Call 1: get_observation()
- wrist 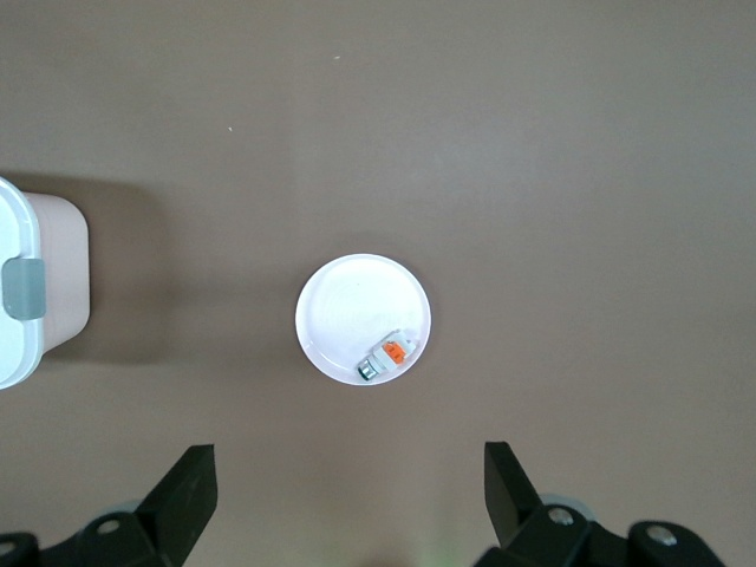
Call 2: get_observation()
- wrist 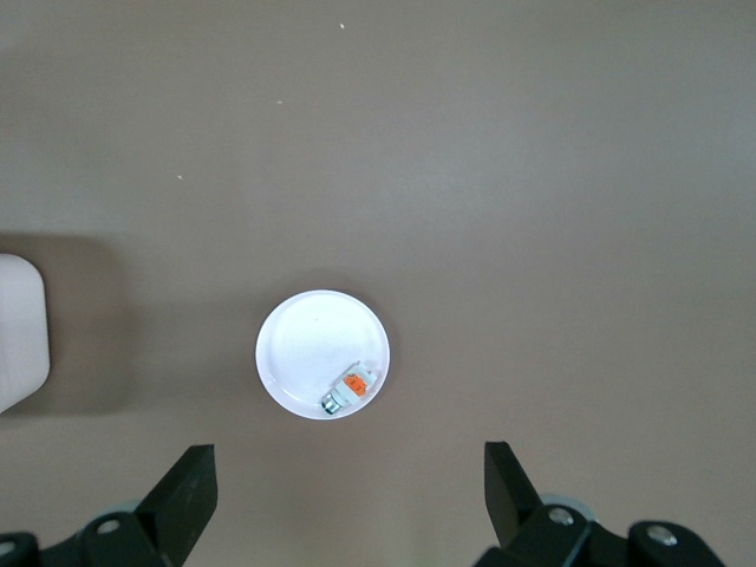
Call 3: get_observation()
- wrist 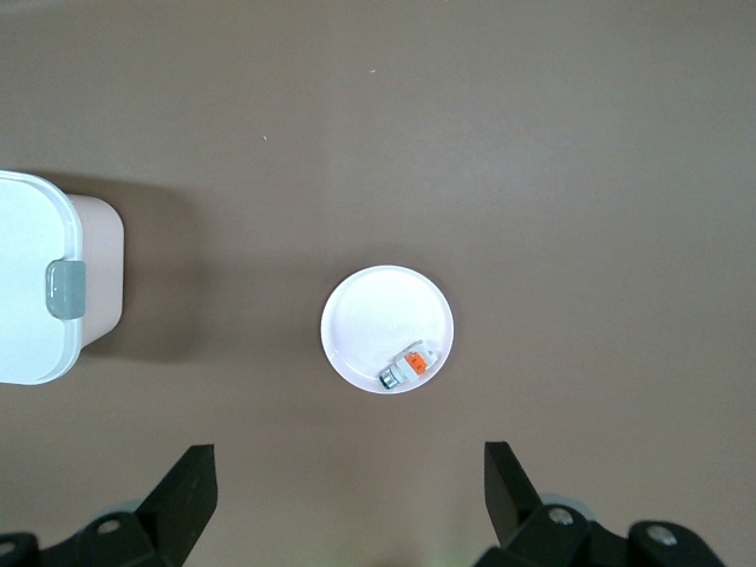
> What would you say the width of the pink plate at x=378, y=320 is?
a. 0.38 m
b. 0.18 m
b
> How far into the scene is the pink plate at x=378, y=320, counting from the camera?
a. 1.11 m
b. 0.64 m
b
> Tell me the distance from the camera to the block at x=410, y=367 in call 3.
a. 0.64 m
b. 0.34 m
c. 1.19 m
a
